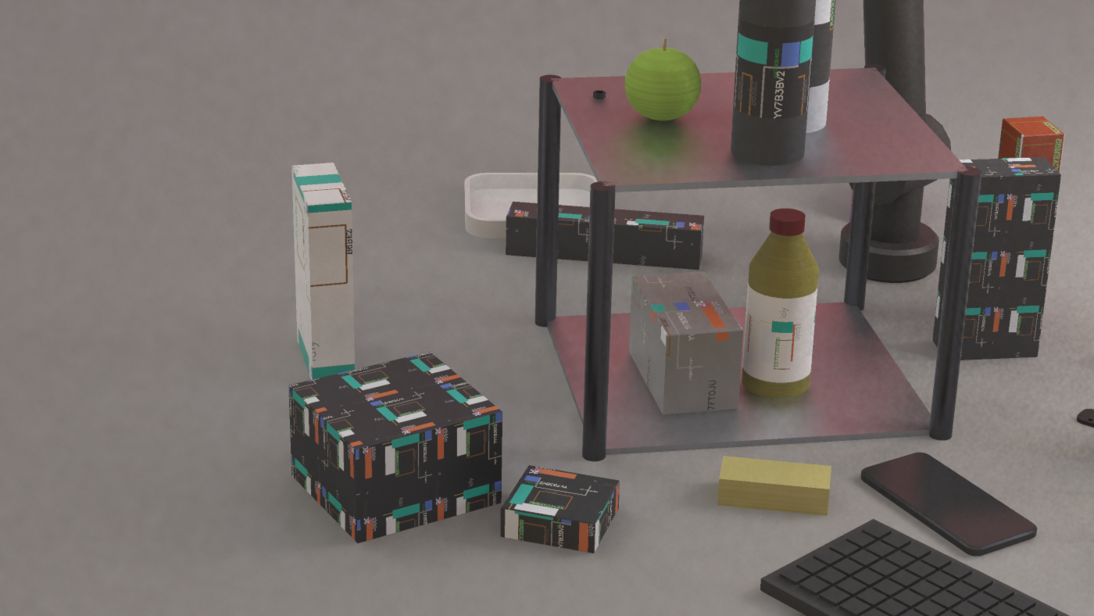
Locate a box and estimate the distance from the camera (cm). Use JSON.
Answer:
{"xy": [685, 342], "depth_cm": 180.7}

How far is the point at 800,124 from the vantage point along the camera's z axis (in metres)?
1.720

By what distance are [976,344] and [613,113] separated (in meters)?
0.405

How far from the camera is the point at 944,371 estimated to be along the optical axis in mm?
1788

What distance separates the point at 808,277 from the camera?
1826mm

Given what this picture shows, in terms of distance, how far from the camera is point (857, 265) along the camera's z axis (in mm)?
2024

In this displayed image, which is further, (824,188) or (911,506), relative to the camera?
(824,188)

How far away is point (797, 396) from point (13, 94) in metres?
1.137

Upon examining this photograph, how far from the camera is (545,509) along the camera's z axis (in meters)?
1.646

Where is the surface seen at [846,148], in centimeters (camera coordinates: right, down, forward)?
(24.5, -13.0, 176.2)

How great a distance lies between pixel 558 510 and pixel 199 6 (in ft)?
4.700

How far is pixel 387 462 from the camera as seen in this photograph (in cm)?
163.0

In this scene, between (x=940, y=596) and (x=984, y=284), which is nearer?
(x=940, y=596)

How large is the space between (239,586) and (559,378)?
1.381ft

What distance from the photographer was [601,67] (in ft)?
8.796

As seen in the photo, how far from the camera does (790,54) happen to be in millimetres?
1686

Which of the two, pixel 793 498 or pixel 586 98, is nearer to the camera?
pixel 793 498

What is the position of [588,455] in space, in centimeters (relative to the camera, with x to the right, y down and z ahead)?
(3.4, 12.1, 176.8)
